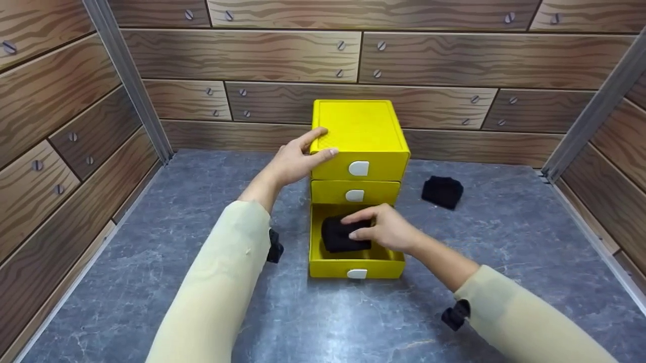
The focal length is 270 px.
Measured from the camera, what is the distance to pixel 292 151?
49.2 centimetres

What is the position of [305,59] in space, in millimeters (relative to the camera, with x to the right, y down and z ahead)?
(-17, -287, 677)

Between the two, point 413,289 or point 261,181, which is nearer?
point 261,181

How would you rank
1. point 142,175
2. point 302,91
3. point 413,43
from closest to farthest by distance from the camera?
point 413,43 → point 302,91 → point 142,175

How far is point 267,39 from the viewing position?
65.6 cm

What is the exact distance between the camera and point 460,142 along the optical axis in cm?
79.4

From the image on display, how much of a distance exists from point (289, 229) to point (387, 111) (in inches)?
13.86

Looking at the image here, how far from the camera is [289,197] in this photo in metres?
0.731

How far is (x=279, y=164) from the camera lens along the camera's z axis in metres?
0.466

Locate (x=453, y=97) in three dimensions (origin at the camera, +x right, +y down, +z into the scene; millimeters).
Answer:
(365, -203, 710)

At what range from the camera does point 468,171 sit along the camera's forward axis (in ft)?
2.630

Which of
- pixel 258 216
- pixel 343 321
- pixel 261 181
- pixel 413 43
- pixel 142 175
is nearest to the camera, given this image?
pixel 258 216

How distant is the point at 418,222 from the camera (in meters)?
0.671

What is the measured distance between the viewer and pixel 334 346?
1.544 ft

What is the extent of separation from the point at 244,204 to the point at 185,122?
1.840 feet

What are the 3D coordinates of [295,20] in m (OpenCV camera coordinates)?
(-0.039, -0.349, 0.618)

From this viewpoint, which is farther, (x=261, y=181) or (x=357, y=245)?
(x=357, y=245)

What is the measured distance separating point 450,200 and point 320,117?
403 millimetres

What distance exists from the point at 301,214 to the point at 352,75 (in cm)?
37.1

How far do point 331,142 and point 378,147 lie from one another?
0.092m

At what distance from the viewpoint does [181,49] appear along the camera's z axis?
2.250ft

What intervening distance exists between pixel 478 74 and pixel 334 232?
0.521 metres

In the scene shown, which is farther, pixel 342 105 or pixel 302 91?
pixel 302 91
